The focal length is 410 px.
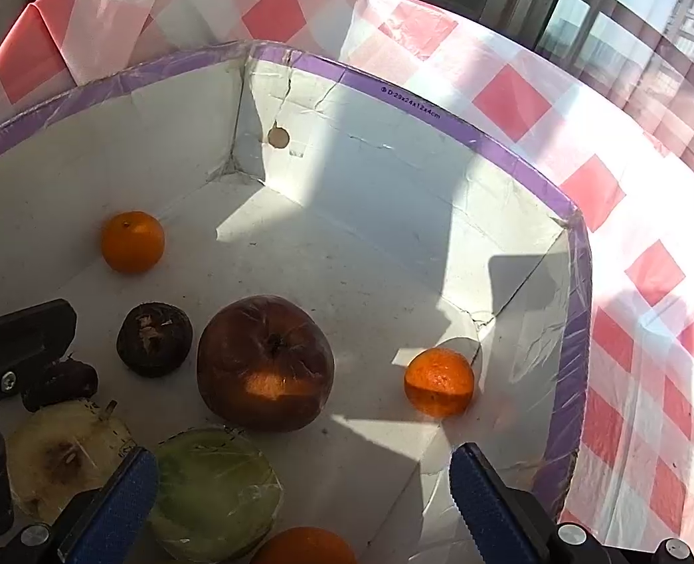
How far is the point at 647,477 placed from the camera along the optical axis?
244mm

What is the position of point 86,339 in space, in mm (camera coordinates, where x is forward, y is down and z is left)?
(201, 29, 150)

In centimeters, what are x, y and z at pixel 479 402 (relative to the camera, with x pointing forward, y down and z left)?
(20.2, 6.1, -7.1)

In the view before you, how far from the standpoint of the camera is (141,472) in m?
0.084

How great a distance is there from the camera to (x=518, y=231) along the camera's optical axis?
0.781ft

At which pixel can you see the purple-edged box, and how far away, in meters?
(567,274), 0.183 meters

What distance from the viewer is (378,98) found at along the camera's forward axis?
248 mm

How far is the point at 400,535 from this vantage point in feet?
0.540

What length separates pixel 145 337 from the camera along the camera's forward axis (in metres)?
0.187

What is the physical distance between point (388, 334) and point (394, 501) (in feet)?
0.347

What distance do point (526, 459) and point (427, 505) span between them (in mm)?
68

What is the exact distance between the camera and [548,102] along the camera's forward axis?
1.066ft

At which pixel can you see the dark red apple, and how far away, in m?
[266, 362], 0.165 m

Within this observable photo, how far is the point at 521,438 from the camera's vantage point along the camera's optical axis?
132 mm

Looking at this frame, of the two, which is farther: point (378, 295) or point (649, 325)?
point (649, 325)

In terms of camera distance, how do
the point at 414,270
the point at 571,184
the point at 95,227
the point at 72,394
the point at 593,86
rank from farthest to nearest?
1. the point at 593,86
2. the point at 571,184
3. the point at 414,270
4. the point at 95,227
5. the point at 72,394

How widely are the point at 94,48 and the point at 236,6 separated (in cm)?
11.9

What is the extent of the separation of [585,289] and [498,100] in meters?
0.261

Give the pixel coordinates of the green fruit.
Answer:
(215, 493)

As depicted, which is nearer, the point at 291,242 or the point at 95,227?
the point at 95,227
